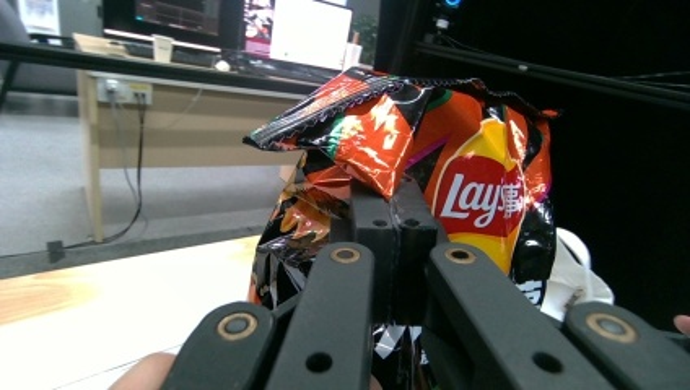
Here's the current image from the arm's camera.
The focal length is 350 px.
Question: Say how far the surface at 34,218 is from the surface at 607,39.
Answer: The distance separating the surface at 34,218 and the surface at 607,39 is roughly 7.3ft.

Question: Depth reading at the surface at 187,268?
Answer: The surface at 187,268 is at a depth of 1.5ft.

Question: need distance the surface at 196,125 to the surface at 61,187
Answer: In the real scene, the surface at 196,125 and the surface at 61,187 are separated by 2.9ft, point to point.

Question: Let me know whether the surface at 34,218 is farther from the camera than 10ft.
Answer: No.

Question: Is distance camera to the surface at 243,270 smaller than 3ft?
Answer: Yes.

